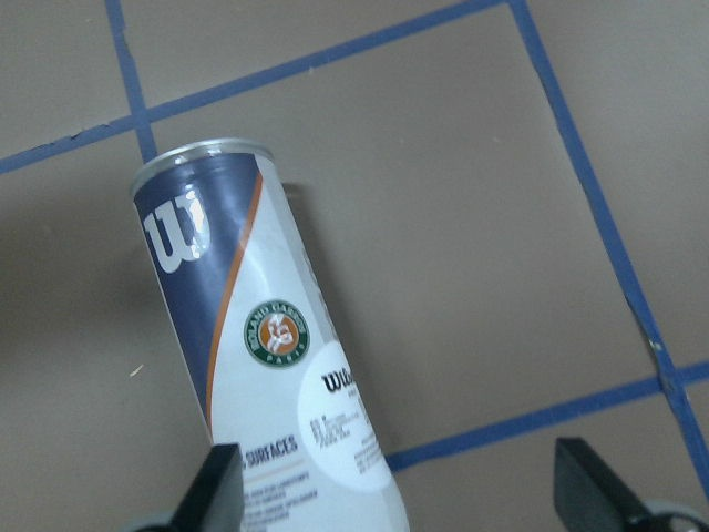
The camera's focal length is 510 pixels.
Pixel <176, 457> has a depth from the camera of 28 centimeters.
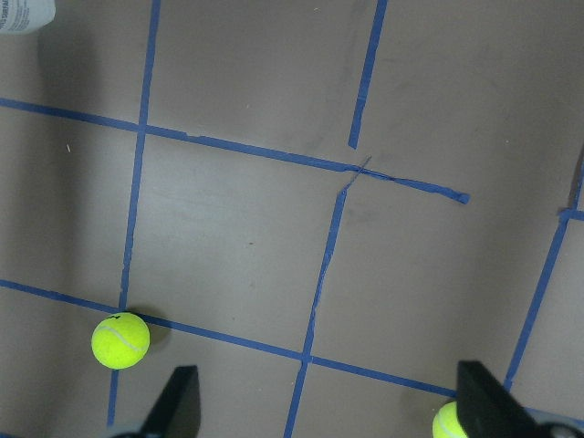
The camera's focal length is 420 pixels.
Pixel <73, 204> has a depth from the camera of 52 centimeters.
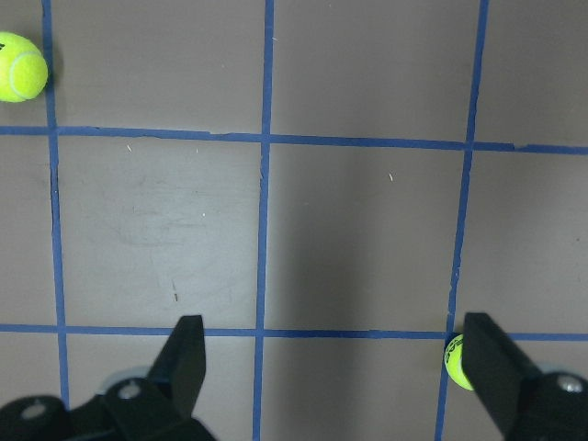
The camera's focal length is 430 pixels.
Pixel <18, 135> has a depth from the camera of 47 centimeters.
